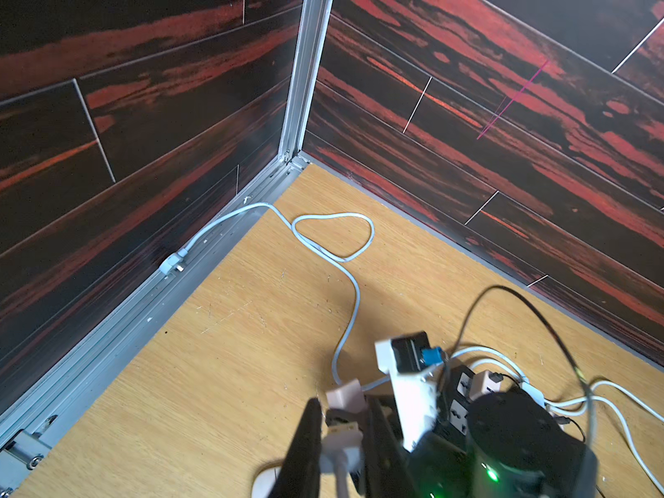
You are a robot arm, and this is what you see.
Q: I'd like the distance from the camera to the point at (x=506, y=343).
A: ~0.553 metres.
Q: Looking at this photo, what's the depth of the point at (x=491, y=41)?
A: ~0.420 metres.
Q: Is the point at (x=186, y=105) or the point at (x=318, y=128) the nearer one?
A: The point at (x=186, y=105).
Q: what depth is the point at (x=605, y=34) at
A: ~0.366 metres.
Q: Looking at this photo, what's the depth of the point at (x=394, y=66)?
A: ~0.501 metres.
